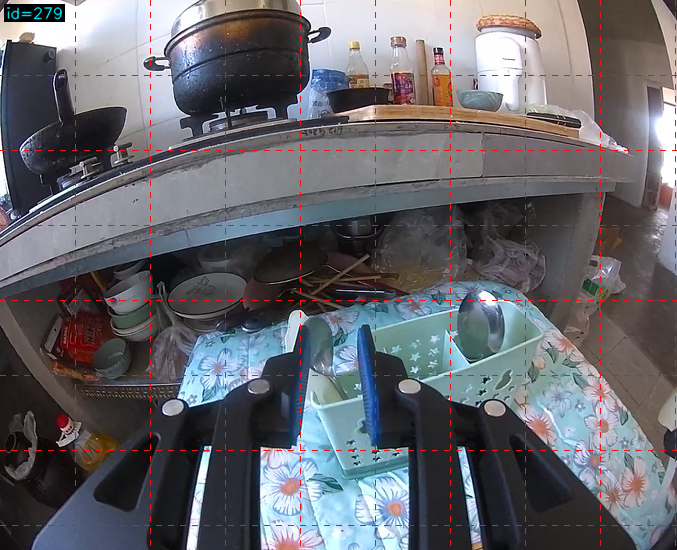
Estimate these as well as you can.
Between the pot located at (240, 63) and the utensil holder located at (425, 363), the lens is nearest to the utensil holder.
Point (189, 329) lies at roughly 53.3 centimeters from the camera.
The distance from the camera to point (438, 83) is 66.9 centimeters.
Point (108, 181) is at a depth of 21.8 centimeters.
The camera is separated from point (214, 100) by 35.4 centimeters.
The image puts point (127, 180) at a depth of 22.3 centimeters.
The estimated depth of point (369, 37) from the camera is 61.0 centimeters.
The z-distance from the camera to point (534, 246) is 61.0 centimeters.
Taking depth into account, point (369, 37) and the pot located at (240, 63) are 54.1 centimeters apart.
